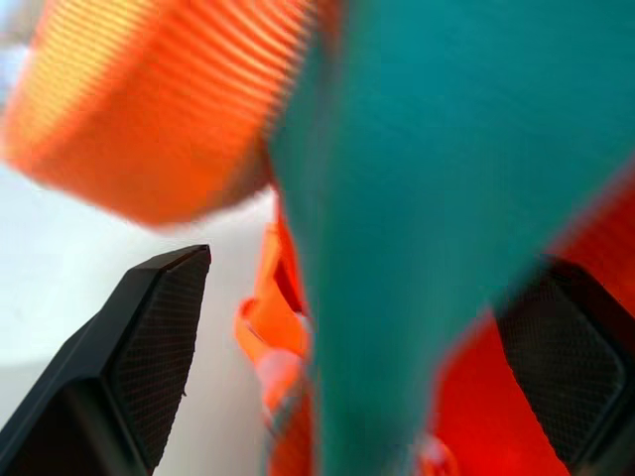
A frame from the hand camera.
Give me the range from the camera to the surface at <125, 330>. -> 0.062 metres
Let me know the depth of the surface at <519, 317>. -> 0.084 metres
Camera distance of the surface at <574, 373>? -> 0.070 metres
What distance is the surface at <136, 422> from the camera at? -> 0.063 metres
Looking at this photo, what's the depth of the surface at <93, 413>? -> 0.058 metres
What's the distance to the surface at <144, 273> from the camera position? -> 0.076 metres
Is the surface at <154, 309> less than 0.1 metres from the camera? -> yep
